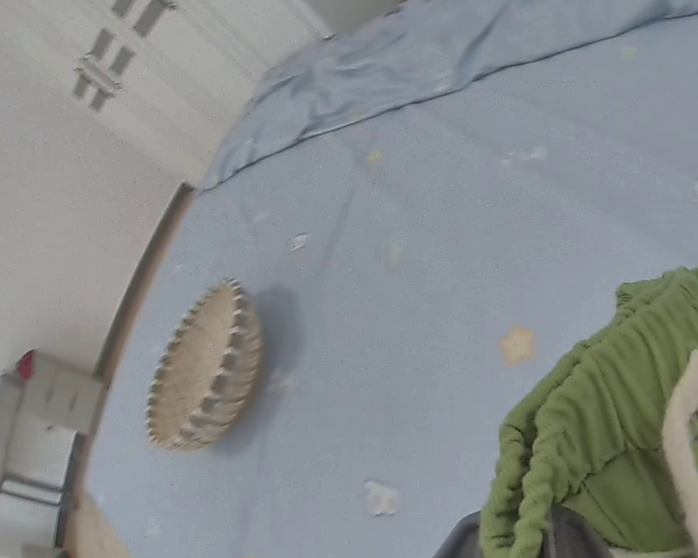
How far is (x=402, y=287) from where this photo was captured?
19.10 inches

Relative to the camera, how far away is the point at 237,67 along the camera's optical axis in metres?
1.57

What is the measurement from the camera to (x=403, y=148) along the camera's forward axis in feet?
2.12

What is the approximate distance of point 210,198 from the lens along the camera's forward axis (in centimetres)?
129.4

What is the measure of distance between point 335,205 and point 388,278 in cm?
23.3

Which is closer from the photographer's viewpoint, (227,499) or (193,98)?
(227,499)

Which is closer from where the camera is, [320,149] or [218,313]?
[218,313]

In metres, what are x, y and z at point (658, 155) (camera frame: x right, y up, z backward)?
(0.294, 0.132, -0.318)

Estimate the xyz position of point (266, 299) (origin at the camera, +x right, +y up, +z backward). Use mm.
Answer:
(-137, -33, -707)

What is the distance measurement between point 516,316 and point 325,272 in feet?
1.06

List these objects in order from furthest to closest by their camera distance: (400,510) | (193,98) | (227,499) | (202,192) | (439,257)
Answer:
(193,98) > (202,192) > (227,499) > (439,257) > (400,510)

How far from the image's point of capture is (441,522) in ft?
1.03

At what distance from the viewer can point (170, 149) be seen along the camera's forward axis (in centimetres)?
226.4

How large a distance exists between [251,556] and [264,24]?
1.49 m

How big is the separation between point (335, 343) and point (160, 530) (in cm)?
49.7

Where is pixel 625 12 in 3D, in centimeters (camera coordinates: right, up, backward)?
(34.6, 38.9, -42.3)

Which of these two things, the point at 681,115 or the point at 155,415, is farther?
the point at 155,415

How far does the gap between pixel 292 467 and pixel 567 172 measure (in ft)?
1.53

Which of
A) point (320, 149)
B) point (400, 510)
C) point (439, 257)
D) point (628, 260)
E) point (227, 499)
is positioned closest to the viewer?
point (628, 260)

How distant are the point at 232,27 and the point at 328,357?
4.513 ft

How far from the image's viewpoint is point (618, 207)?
326 millimetres

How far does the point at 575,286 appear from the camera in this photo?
12.76 inches

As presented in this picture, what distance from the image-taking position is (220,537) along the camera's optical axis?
1.737ft
